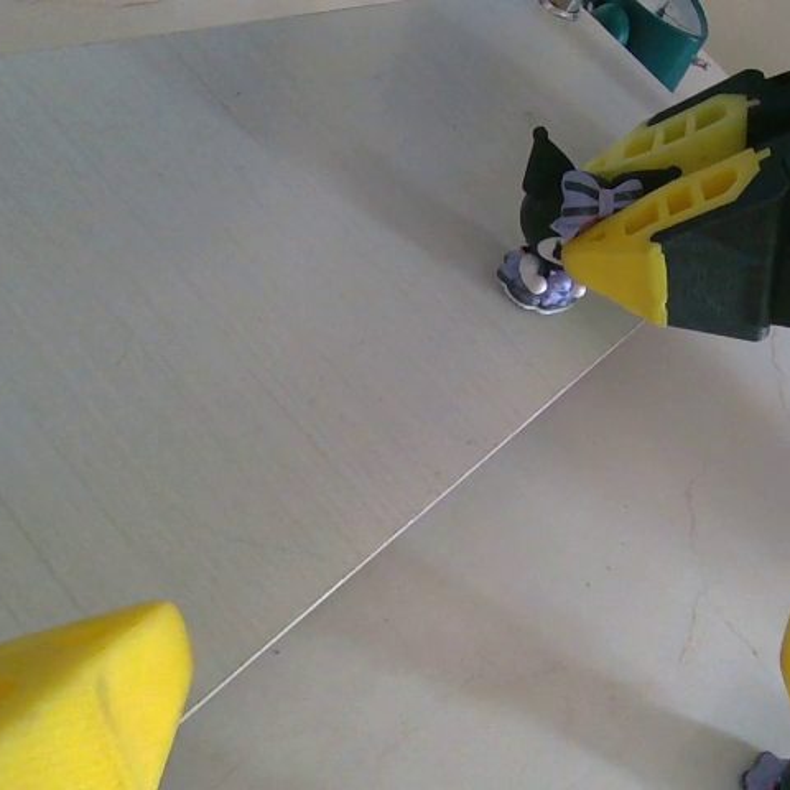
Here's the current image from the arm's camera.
Right now, the dark purple-and-white figurines seen at (543, 231) is 15.6 cm from the gripper tips.
